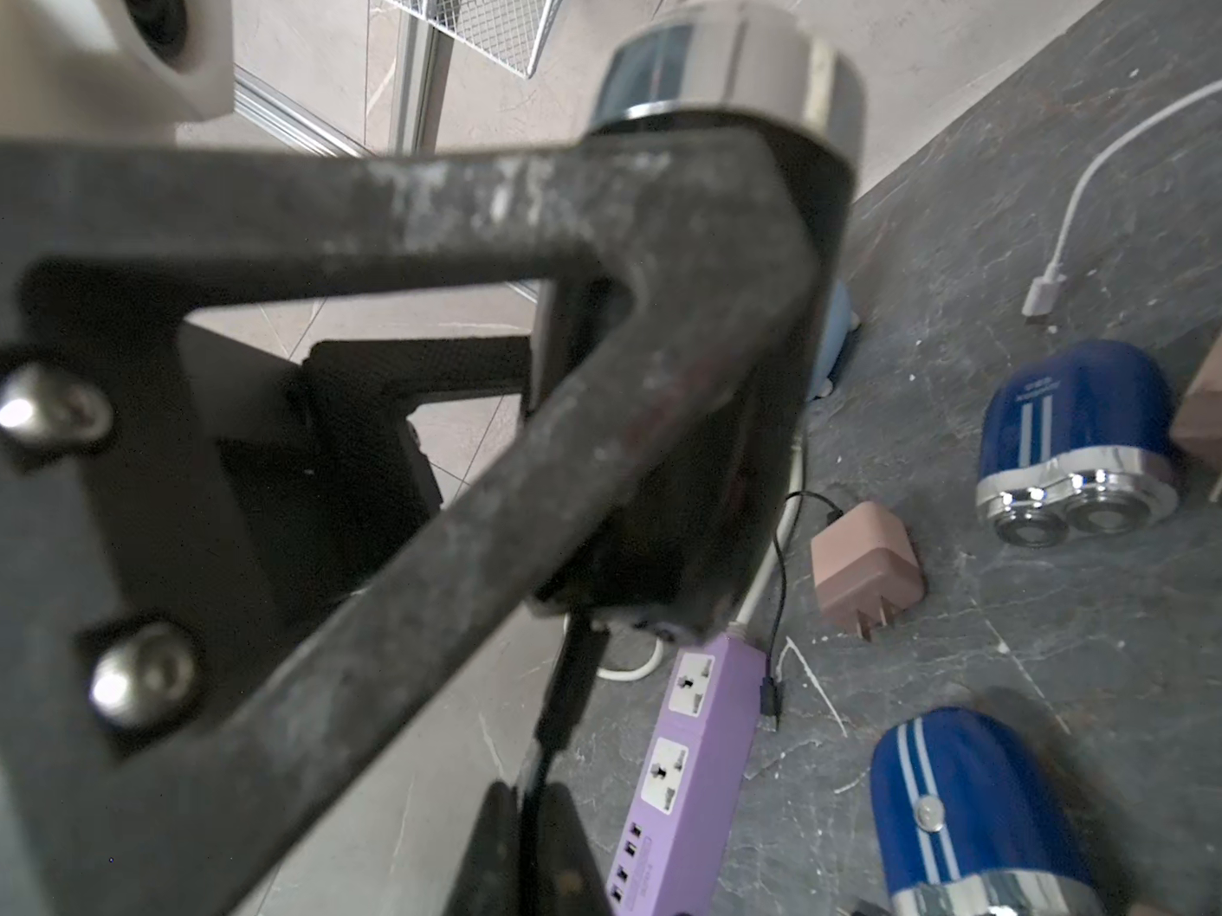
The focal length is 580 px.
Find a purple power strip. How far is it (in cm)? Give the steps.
Location: (697, 764)
Edge pixels: (637, 781), (734, 812)
Apparent span = sqrt((734 - 637)^2 + (812 - 781)^2) = 102 px
True span ≈ 5.5 cm
Depth = focal length * true span / apparent span = 580 * 5.5 / 102 = 31.3 cm
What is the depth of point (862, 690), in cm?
27.2
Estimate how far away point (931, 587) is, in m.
0.27
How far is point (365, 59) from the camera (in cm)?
61.2
